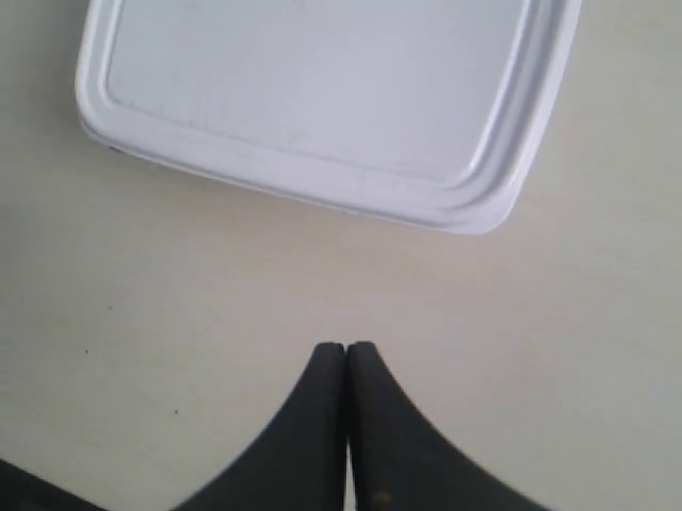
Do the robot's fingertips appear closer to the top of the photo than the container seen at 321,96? No.
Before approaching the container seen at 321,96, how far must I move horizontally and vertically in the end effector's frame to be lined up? 0.3 inches left / 2.1 inches up.
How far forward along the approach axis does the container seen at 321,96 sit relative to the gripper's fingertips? 4.4 inches.
